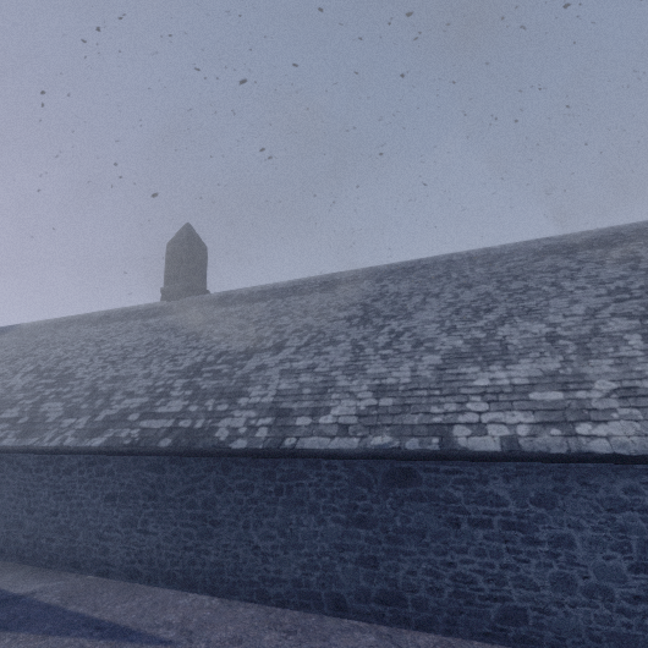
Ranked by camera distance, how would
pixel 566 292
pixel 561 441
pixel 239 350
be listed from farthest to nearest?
pixel 239 350, pixel 566 292, pixel 561 441

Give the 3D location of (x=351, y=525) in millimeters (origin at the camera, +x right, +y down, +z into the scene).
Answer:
(502, 3736, 7219)

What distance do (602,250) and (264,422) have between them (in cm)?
1071

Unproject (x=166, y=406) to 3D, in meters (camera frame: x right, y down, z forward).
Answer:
(-4.21, 2.22, 10.32)

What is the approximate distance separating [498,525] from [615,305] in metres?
5.89

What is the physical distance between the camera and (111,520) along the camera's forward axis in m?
9.10

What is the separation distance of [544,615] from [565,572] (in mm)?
719

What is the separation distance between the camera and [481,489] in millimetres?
6623

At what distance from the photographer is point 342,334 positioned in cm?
1125

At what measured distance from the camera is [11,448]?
415 inches

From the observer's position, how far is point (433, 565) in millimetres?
6625

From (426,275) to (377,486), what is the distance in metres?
8.16

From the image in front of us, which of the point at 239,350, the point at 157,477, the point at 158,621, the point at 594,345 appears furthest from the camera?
the point at 239,350

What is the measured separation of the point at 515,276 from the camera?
11.5m

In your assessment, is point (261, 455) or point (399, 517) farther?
point (261, 455)

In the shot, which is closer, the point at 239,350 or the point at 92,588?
the point at 92,588

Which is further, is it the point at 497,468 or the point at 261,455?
the point at 261,455

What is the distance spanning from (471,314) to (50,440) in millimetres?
11710

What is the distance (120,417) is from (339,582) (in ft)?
23.2

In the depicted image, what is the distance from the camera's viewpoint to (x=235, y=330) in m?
13.7

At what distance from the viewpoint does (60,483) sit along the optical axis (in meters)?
9.91

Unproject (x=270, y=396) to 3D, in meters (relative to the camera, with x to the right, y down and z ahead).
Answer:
(-1.30, 1.79, 9.48)

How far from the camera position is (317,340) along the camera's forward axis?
37.2 feet
